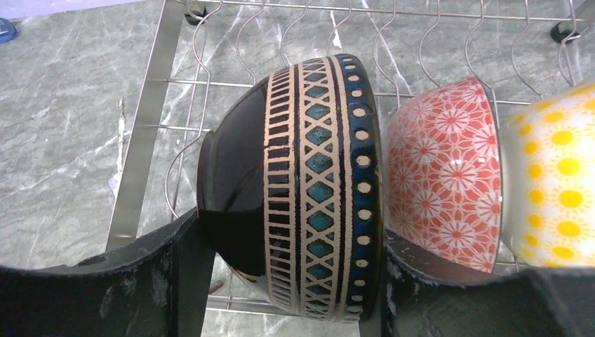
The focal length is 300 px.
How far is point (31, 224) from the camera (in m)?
0.260
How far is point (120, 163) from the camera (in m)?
0.276
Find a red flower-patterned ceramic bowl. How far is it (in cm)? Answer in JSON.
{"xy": [445, 192], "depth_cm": 12.9}
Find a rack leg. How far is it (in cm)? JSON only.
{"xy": [560, 31], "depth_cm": 30.7}
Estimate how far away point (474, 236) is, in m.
0.127
